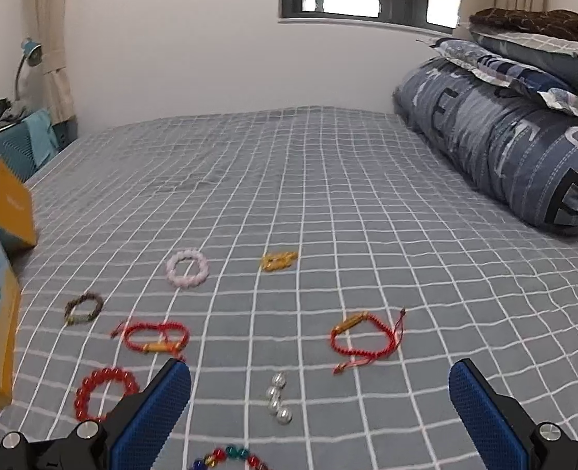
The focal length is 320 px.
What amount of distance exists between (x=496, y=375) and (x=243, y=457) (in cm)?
24.9

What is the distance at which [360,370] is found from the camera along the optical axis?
0.895 feet

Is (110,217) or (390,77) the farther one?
(390,77)

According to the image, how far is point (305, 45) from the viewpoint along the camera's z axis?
109.0cm

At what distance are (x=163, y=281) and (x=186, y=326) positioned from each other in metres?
0.098

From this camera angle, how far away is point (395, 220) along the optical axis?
21.33 inches

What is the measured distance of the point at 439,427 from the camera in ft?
0.691

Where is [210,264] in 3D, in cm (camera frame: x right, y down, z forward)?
(-10.9, 3.9, 43.5)

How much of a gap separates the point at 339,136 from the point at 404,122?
318 mm

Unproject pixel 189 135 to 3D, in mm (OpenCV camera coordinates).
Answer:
(-359, -360, 1072)

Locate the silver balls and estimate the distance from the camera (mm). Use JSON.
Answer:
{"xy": [284, 416], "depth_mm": 228}

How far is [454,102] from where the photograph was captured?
74.2 cm

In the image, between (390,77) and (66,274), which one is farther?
(390,77)

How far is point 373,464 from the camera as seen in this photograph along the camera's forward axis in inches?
7.45

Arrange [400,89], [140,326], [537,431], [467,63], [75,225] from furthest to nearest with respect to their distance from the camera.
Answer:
[400,89] → [467,63] → [75,225] → [140,326] → [537,431]

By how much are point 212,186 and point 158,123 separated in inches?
26.58

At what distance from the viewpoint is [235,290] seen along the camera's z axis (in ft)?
1.249

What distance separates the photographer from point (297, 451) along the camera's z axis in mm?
206
